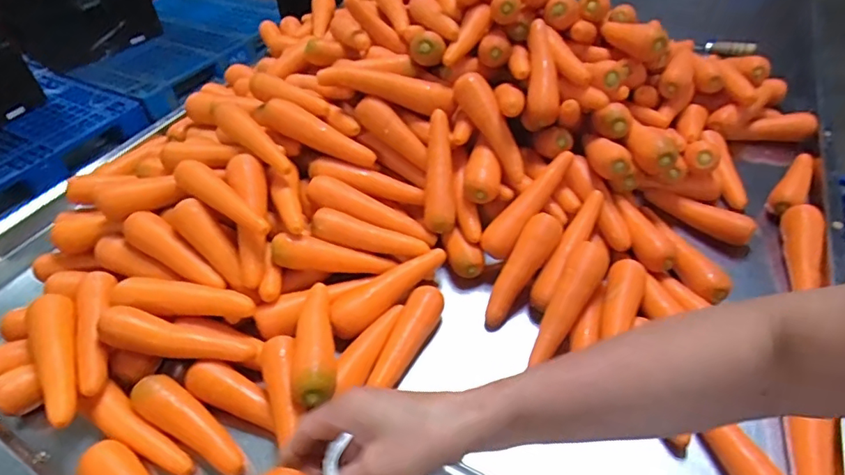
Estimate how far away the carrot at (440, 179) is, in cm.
72.2
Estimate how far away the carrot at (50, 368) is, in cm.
57.2
